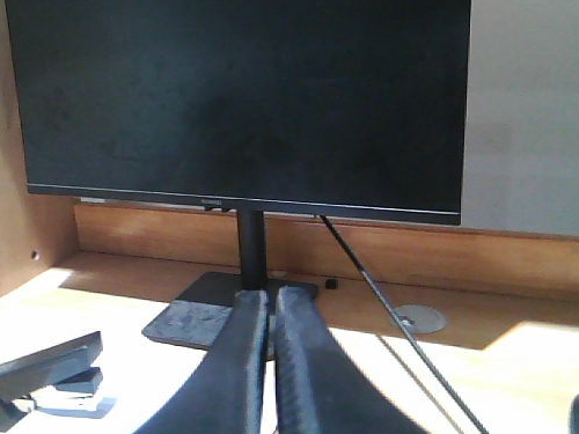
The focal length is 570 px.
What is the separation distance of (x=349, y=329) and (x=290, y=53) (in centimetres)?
32.9

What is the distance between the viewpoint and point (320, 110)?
58.3 cm

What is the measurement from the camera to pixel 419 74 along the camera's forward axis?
54.0 centimetres

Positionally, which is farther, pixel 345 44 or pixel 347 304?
pixel 347 304

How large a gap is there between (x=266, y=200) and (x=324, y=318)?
0.18 m

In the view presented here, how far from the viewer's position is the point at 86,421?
1.777 ft

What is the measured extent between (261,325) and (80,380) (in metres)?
0.48

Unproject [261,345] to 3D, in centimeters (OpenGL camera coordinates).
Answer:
(-0.5, -2.1, -9.4)

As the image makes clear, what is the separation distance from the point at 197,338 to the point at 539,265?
42.7cm

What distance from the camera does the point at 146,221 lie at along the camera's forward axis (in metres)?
0.91

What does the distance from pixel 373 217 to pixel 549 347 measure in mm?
239

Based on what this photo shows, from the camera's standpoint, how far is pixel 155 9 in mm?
613

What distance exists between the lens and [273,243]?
843 mm

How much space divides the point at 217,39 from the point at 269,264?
36.7cm

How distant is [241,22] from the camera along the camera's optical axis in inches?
23.01

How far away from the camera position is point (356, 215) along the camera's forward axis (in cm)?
60.2

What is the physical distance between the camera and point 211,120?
2.064ft

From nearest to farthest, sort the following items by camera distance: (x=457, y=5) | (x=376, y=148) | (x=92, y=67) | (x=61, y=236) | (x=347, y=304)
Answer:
(x=457, y=5), (x=376, y=148), (x=92, y=67), (x=347, y=304), (x=61, y=236)

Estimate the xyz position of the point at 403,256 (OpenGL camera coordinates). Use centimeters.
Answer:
(15.4, -5.3, -78.5)

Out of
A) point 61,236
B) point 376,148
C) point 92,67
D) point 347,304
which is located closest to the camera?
point 376,148

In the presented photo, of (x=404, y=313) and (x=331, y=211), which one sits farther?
(x=404, y=313)

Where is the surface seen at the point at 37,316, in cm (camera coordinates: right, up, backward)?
(-33.4, -13.2, -76.2)
